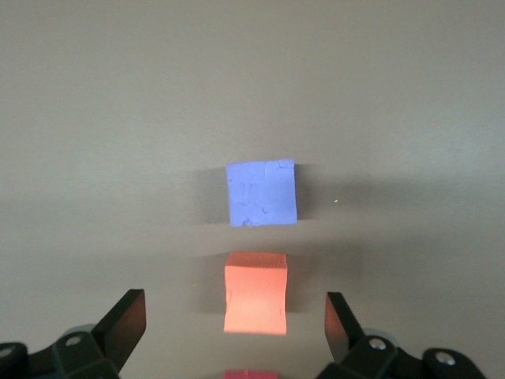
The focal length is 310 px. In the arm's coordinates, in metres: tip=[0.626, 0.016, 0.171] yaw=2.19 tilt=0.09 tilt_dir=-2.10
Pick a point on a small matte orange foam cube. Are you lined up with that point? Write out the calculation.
Small matte orange foam cube: pixel (255, 275)
Going straight down, the gripper lands at: (251, 247)
Gap right in the image: about 0.006 m
Gap up in the image: about -0.015 m
Image right, in the arm's axes = (cos(yaw), sin(yaw)) = (cos(2.19), sin(2.19)) = (-0.580, 0.814)
Image up, in the arm's axes = (-sin(yaw), cos(yaw)) = (-0.814, -0.580)
Move = gap right * image right + gap up * image up = 0.006 * (-0.580, 0.814) + (-0.015) * (-0.814, -0.580) = (0.009, 0.014) m
Goal = tip + move = (0.626, 0.016) + (0.009, 0.014) = (0.635, 0.030) m
Distance to move = sqrt(0.009^2 + 0.014^2) = 0.017 m
Lined up (within 0.02 m)? 0.017 < 0.02, so yes
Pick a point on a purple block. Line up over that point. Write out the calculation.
Purple block: pixel (262, 197)
Going straight down, the gripper lands at: (251, 247)
Gap right in the image: about 0.013 m
Gap up in the image: about 0.058 m
Image right, in the arm's axes = (cos(yaw), sin(yaw)) = (cos(2.19), sin(2.19)) = (-0.580, 0.814)
Image up, in the arm's axes = (-sin(yaw), cos(yaw)) = (-0.814, -0.580)
Move = gap right * image right + gap up * image up = 0.013 * (-0.580, 0.814) + 0.058 * (-0.814, -0.580) = (-0.055, -0.023) m
Goal = tip + move = (0.626, 0.016) + (-0.055, -0.023) = (0.571, -0.007) m
Distance to move = sqrt((-0.055)^2 + (-0.023)^2) = 0.060 m
Lined up already (within 0.02 m)? 0.060 >= 0.02, so no
